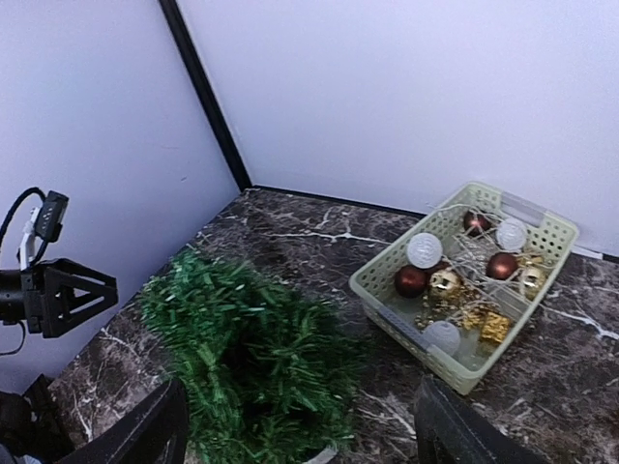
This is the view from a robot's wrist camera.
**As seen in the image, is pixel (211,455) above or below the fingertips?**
Below.

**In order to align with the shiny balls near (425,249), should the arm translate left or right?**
Right.

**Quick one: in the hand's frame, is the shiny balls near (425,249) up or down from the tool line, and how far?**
11.8 cm down.

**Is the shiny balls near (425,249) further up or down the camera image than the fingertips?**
Up.

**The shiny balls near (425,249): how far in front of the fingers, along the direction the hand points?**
Around 31.6 cm.

